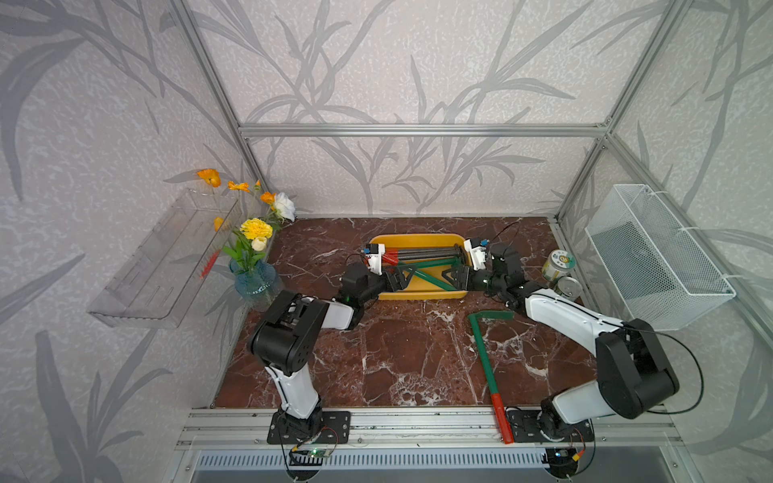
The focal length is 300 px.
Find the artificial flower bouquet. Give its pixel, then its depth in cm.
(257, 228), 77.2 cm
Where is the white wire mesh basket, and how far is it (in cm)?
(675, 291), 60.8 cm
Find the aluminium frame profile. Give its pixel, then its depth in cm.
(247, 131), 95.0 cm
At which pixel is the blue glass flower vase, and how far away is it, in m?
(254, 281), 0.891 m
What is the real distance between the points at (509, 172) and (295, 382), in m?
0.98
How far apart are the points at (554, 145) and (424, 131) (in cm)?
46.3
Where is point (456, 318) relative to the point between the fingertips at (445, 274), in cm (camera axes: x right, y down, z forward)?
4.4, 15.2, 8.1
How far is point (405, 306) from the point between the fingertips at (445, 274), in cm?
20.1
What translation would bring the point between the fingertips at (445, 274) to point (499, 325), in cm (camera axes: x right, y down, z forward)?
17.6, 16.8, 6.8
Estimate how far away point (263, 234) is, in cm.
77.0
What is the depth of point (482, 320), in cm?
93.8
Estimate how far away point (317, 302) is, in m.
0.54
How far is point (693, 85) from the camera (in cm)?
70.6
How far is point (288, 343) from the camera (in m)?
0.49
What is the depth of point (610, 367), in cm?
44.9
